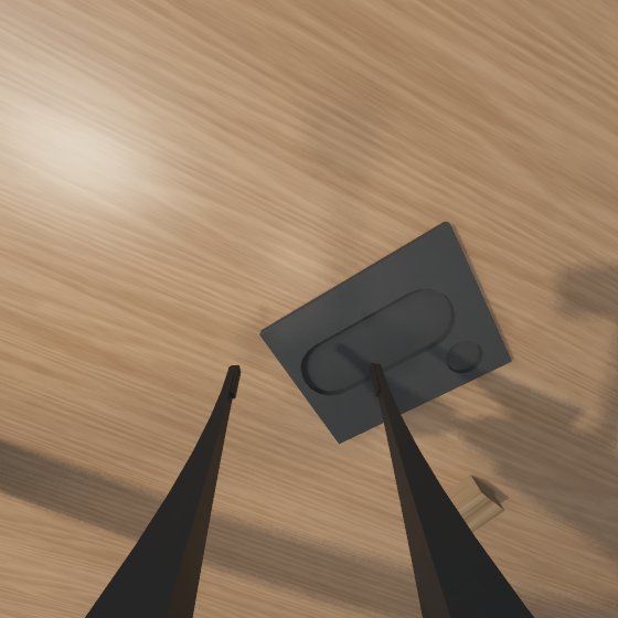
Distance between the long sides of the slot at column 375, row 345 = 4.7 cm
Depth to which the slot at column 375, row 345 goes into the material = 0.6 cm
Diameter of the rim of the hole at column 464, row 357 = 2.7 cm
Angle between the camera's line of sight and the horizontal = 72°
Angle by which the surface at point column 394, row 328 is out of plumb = 90°
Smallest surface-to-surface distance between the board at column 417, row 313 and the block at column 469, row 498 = 9.9 cm
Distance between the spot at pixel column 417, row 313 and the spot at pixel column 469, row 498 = 17.5 cm
